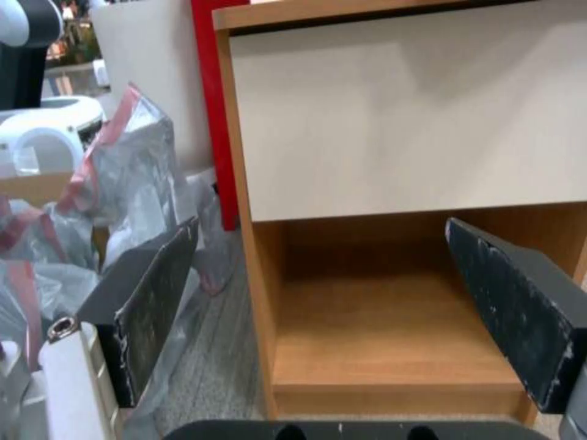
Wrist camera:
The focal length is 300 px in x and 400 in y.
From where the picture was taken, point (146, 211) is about 632 millimeters away.
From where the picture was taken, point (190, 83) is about 862 millimeters away.
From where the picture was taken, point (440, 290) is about 540 millimeters away.
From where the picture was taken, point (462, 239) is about 111 millimeters away.
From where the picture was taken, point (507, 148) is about 288 millimeters away.
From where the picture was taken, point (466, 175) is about 302 millimeters away.
